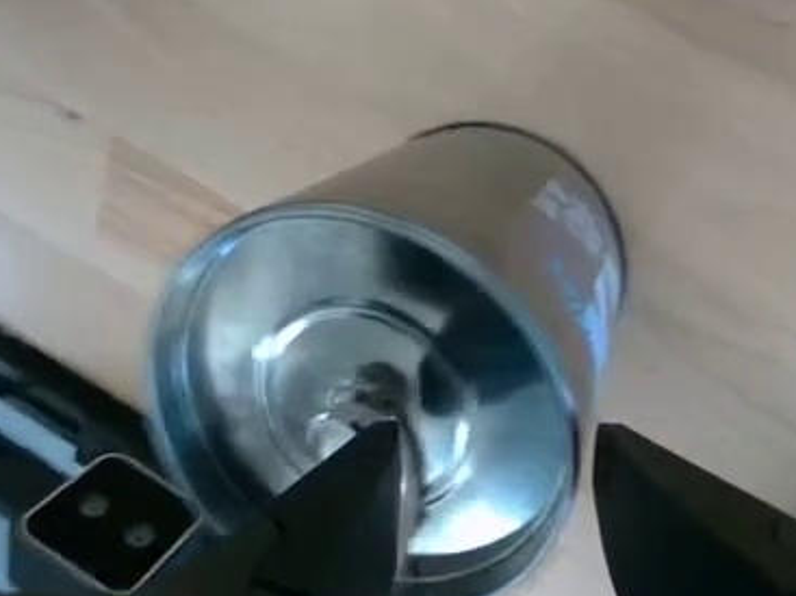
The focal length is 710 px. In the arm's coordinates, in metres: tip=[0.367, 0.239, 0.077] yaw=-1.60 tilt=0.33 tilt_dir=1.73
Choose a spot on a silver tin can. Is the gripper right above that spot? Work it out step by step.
Silver tin can: at (486, 428)
Where the gripper would land: (507, 450)
Gap right in the image ≈ -0.003 m
Gap up in the image ≈ 0.003 m
Image right, in the arm's axes = (cos(yaw), sin(yaw)) = (cos(-1.60), sin(-1.60)) = (-0.029, -1.000)
Image up, in the arm's axes = (-sin(yaw), cos(yaw)) = (1.000, -0.029)
Move = gap right * image right + gap up * image up = -0.003 * (-0.029, -1.000) + 0.003 * (1.000, -0.029) = (0.003, 0.003) m
New position = tip + move = (0.367, 0.239) + (0.003, 0.003) = (0.370, 0.242) m
Distance to move = sqrt(0.003^2 + 0.003^2) = 0.004 m
Lined up (within 0.02 m)? 0.004 < 0.02, so yes
